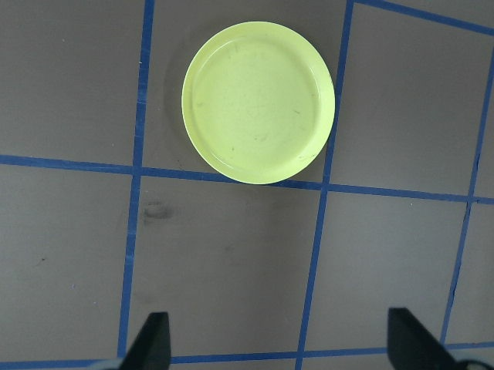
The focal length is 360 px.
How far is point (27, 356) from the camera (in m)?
0.412
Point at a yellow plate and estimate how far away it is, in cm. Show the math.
Pixel: (258, 92)
Opposite edges: (258, 21), (258, 183)
Span in the image = 183 − 21 = 162 px
True span ≈ 18.6 cm
Depth = focal length × true span / span in the image = 360 × 18.6 / 162 = 41.3 cm
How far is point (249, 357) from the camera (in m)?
0.482
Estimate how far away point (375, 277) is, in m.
0.512
